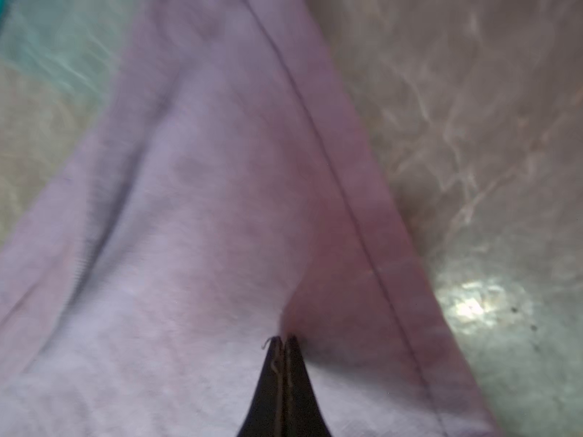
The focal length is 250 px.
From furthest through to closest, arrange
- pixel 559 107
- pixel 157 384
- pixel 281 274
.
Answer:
1. pixel 157 384
2. pixel 281 274
3. pixel 559 107

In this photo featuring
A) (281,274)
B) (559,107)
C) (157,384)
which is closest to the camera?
(559,107)

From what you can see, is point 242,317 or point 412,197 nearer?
point 412,197

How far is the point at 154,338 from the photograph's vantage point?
0.386 ft

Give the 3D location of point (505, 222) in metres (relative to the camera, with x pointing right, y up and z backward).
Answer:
(0.064, -0.001, -0.076)

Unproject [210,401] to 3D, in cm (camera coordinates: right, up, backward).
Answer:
(-4.0, -8.2, -11.8)

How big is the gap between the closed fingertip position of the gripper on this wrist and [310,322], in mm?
16

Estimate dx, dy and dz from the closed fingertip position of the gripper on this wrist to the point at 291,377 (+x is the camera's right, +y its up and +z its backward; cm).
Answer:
(0.4, 0.5, 2.3)

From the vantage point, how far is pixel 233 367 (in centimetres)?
11.4

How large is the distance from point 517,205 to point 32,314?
24.7 cm

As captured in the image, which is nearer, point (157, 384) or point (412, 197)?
point (412, 197)

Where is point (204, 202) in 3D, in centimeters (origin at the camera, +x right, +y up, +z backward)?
(-3.6, 0.6, -10.0)

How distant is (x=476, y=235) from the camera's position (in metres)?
0.08

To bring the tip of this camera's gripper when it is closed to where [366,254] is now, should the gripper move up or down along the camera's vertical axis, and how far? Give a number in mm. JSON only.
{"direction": "up", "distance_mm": 37}

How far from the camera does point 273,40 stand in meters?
0.08

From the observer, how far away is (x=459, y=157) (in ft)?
0.25

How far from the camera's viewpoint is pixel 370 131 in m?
0.08

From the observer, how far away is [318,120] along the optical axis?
3.33 inches

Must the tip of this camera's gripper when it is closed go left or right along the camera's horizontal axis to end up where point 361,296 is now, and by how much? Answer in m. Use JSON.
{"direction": "right", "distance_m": 0.030}

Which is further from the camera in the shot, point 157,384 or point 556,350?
point 157,384

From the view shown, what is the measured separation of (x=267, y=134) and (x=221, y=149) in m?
0.02

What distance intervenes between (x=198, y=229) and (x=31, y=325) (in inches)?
5.72

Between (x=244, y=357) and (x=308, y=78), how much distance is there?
0.11 metres

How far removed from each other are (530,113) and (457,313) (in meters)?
0.06

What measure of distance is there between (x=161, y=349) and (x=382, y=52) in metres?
0.15

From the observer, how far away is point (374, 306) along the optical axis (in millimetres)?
92

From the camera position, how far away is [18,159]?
0.14 metres
